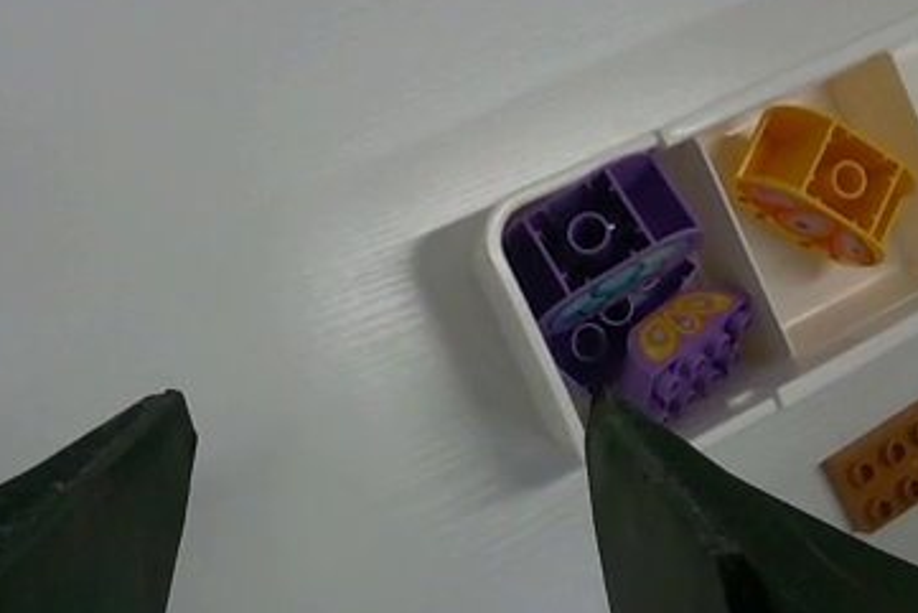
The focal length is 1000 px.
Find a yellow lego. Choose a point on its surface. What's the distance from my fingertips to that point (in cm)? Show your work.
Where the fingertips would meet: at (384, 418), depth ≈ 14.9 cm
Yellow lego: at (817, 179), depth ≈ 35.3 cm
Ahead = object depth - fingertip depth = 35.3 - 14.9 = 20.4 cm
Right of the fingertips ≈ 14.5 cm
Down from the fingertips ≈ -5.9 cm
Straight-line distance = √(ahead² + right² + down²) = √(20.4² + 14.5² + (-5.9)²) = 25.7 cm
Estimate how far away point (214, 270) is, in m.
0.34
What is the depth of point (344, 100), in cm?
36.0
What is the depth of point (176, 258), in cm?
34.3
